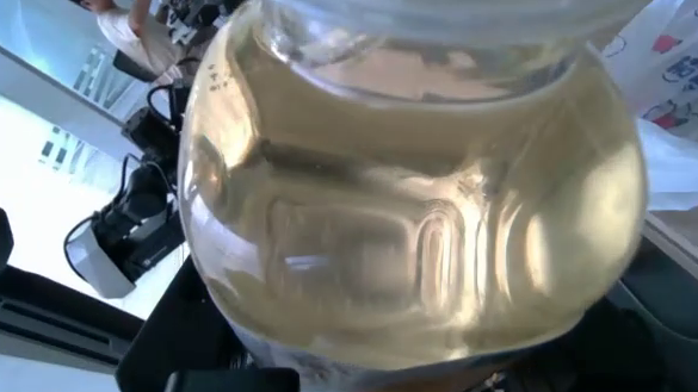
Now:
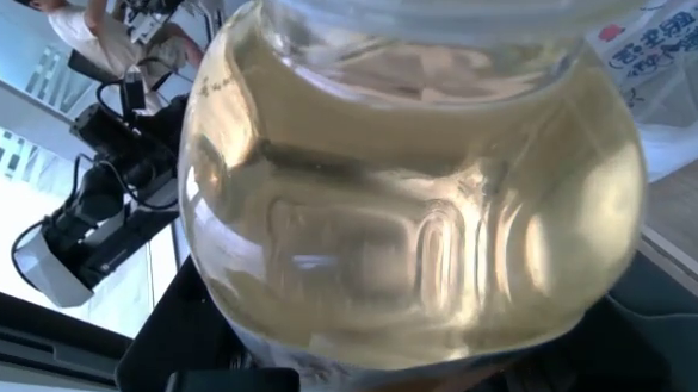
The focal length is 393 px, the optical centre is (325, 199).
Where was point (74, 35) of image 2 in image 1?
[119, 36]
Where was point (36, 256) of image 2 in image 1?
[86, 249]
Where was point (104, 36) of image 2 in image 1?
[146, 37]
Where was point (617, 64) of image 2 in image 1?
[671, 78]
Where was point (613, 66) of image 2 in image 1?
[667, 79]
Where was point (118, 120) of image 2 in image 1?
[165, 124]
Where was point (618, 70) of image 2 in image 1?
[672, 84]
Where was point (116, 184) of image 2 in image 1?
[161, 183]
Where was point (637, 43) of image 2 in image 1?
[695, 56]
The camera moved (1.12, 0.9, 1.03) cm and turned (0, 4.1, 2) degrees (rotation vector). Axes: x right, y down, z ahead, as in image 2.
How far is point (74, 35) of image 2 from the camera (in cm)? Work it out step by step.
Same point in image 1: (119, 36)
Lens distortion: small
With the camera's turn undone = (119, 36) rotated by (0, -4.1, -2) degrees = (76, 37)
Disparity in x = 76 − 74 = 2 px, too small to triangulate
Depth ≈ 339.6 cm
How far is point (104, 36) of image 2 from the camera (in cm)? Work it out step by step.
Same point in image 1: (146, 37)
Lens distortion: small
With the camera's turn undone = (146, 37) rotated by (0, -4.1, -2) degrees = (105, 38)
Disparity in y = 38 − 36 = 2 px, too small to triangulate
Depth ≈ 331.7 cm
